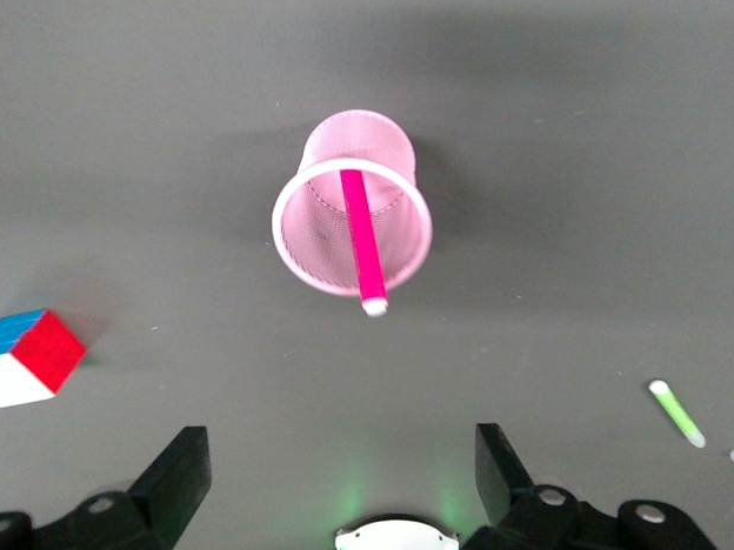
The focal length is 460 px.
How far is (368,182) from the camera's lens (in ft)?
1.125

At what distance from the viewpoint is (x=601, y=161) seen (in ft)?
1.092

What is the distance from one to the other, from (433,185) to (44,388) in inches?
15.43

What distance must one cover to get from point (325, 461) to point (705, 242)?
0.474 meters

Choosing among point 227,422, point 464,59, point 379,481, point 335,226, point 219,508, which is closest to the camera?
point 464,59

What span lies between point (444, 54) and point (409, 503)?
1.895 ft

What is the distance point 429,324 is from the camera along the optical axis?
0.434 meters

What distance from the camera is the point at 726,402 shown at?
49.0cm

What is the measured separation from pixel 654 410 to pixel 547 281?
24.2 centimetres

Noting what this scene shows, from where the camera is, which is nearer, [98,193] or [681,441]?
[98,193]

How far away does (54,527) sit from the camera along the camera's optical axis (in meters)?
0.106

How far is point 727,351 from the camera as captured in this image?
44.5 cm

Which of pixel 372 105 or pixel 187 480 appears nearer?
pixel 187 480

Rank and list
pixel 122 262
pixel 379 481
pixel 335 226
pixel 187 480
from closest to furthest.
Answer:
pixel 187 480 → pixel 335 226 → pixel 122 262 → pixel 379 481

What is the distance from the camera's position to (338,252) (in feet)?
1.035

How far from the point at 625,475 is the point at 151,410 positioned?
23.51 inches

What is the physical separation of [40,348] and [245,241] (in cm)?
22.1

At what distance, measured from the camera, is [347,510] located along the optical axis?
0.652m

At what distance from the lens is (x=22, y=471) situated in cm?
61.0

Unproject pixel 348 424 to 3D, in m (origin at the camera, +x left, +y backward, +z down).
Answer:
(0.021, -0.531, 0.176)

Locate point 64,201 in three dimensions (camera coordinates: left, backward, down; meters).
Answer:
(0.242, -0.365, -0.059)

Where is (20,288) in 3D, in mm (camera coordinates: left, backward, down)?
(318, -419, 13)

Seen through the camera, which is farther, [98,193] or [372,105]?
[98,193]
